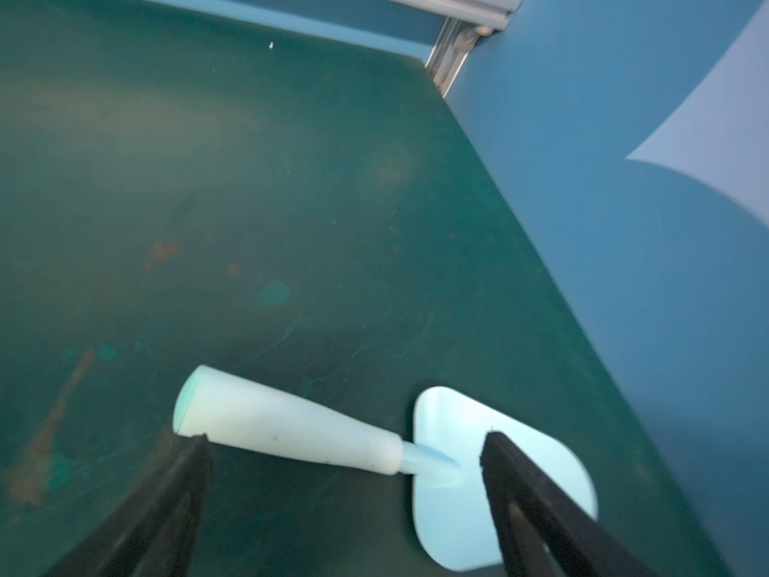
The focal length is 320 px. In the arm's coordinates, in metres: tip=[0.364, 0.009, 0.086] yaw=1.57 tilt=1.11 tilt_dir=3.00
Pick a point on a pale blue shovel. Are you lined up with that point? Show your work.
Pale blue shovel: pixel (291, 424)
Spot straight below the gripper: (296, 474)
Gap right in the image ~ -0.007 m
Gap up in the image ~ 0.016 m
Image right, in the arm's axes = (cos(yaw), sin(yaw)) = (cos(1.57), sin(1.57)) = (0.001, 1.000)
Image up, in the arm's axes = (-sin(yaw), cos(yaw)) = (-1.000, 0.001)
Move = gap right * image right + gap up * image up = -0.007 * (0.001, 1.000) + 0.016 * (-1.000, 0.001) = (-0.016, -0.007) m
New position = tip + move = (0.364, 0.009) + (-0.016, -0.007) = (0.348, 0.002) m
Distance to move = sqrt((-0.016)**2 + (-0.007)**2) = 0.017 m
Lined up (within 0.02 m)? 0.017 < 0.02, so yes
